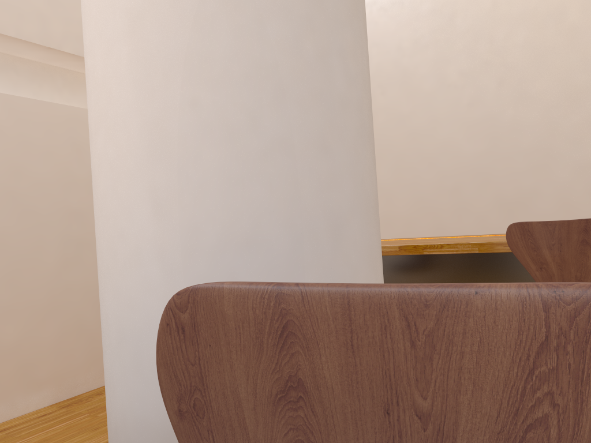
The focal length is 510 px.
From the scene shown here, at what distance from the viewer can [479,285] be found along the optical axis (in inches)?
12.6

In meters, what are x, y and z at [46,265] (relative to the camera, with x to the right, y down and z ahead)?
(-1.13, 0.20, 2.32)

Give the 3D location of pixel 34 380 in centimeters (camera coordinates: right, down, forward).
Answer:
(-114, 70, 224)

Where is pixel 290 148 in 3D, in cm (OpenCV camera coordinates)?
(-1, -9, 61)

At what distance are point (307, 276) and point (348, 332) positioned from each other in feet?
0.82

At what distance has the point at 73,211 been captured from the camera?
2452 mm

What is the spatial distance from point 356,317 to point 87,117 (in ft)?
8.24

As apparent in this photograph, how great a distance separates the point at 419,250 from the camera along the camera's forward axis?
7.79 feet

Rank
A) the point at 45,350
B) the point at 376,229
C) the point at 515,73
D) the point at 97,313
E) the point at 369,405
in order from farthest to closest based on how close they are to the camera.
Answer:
the point at 515,73
the point at 97,313
the point at 45,350
the point at 376,229
the point at 369,405

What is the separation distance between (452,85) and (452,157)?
67cm

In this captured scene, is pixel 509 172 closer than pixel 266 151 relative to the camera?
No

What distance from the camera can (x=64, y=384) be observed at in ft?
7.74

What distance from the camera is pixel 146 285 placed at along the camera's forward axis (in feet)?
2.01

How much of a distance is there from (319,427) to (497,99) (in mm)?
4715

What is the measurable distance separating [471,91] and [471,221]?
3.91 feet

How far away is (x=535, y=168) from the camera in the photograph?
4.41 metres

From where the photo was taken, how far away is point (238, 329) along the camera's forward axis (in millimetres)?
406

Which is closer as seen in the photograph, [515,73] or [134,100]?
[134,100]

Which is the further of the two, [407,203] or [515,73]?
[407,203]

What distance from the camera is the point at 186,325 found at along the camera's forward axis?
0.43 meters

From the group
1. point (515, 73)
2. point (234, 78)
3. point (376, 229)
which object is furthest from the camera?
point (515, 73)

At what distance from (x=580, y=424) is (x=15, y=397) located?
2399 millimetres

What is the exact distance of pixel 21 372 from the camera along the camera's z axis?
7.20 ft
